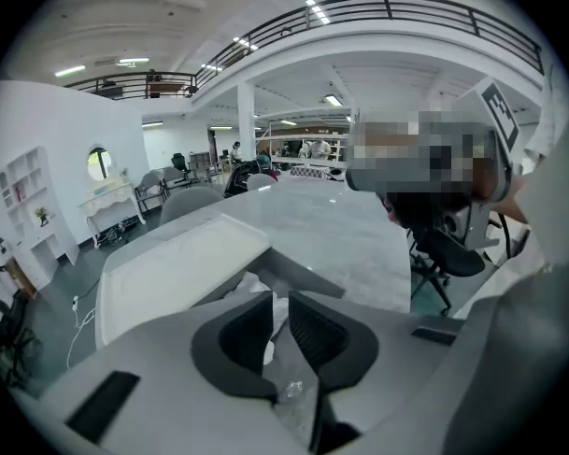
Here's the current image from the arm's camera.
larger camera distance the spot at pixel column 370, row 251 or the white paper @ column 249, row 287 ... The spot at pixel column 370, row 251
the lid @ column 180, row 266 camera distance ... 0.168 metres
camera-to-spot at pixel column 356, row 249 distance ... 0.304 metres
